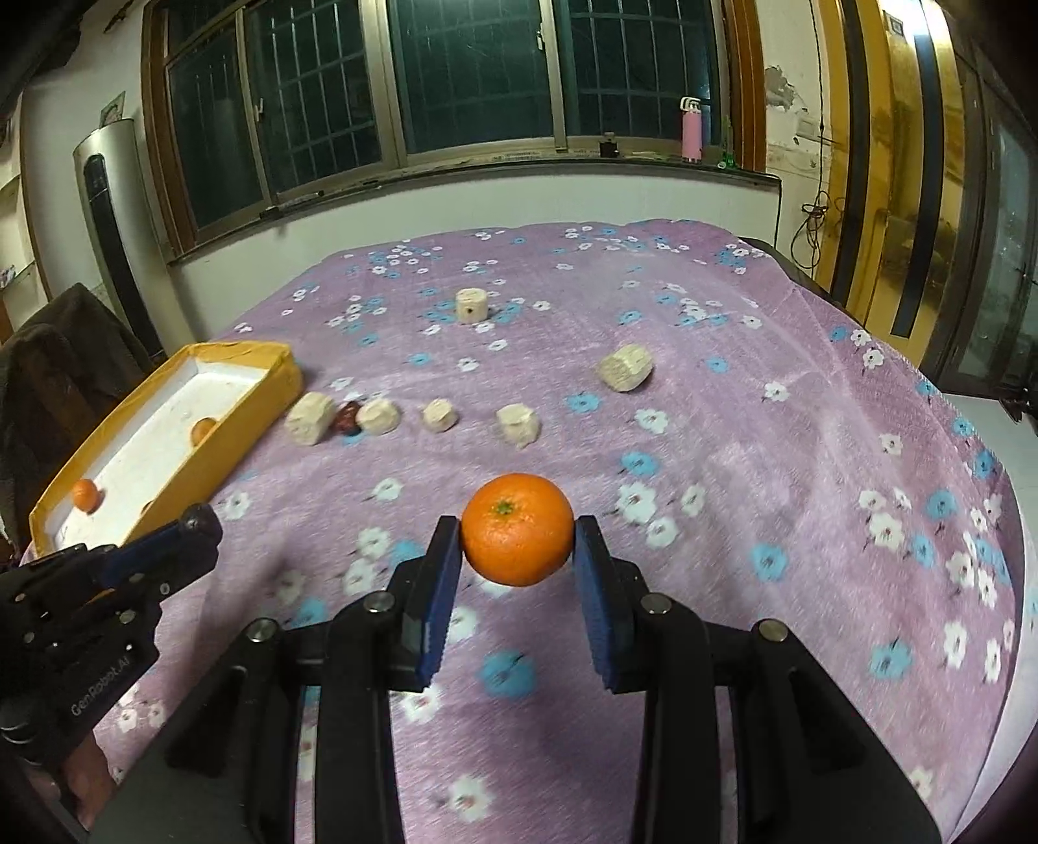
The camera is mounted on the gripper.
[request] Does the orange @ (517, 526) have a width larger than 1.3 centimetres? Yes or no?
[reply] yes
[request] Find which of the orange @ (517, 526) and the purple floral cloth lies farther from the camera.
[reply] the purple floral cloth
